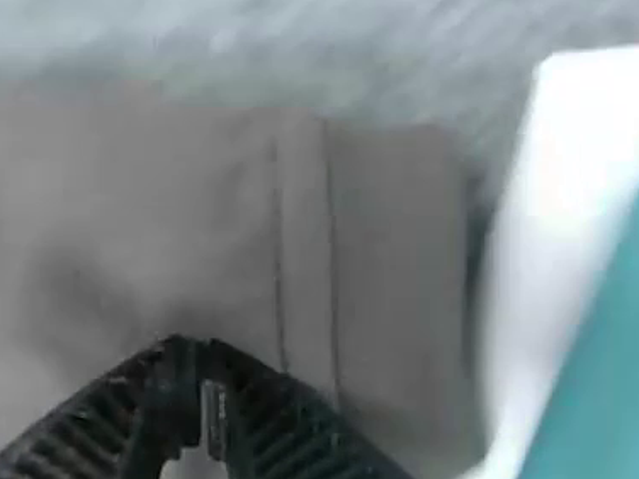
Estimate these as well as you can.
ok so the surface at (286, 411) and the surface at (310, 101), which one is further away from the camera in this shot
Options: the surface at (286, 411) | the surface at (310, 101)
the surface at (310, 101)
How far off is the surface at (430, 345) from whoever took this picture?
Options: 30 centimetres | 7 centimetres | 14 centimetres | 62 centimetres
14 centimetres
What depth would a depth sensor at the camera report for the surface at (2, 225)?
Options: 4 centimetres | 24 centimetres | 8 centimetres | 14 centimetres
14 centimetres
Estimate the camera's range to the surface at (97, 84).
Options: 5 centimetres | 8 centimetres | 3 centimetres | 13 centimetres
13 centimetres
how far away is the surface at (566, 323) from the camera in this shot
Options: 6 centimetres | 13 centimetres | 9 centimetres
13 centimetres
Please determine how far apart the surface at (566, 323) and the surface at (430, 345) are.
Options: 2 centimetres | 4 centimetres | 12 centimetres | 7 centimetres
2 centimetres
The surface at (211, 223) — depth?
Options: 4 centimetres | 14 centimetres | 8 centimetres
14 centimetres
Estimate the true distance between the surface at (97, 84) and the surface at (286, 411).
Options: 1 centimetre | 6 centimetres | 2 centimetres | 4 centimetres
6 centimetres
